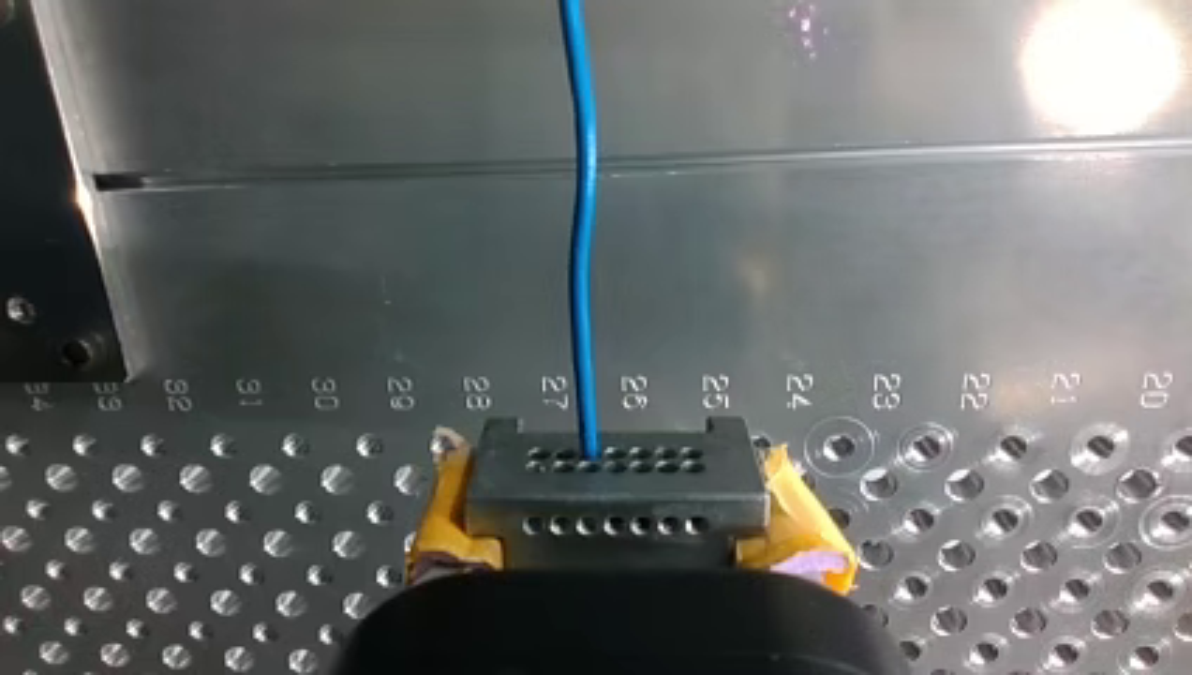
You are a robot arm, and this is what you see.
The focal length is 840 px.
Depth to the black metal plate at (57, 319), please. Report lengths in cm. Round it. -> About 21 cm.
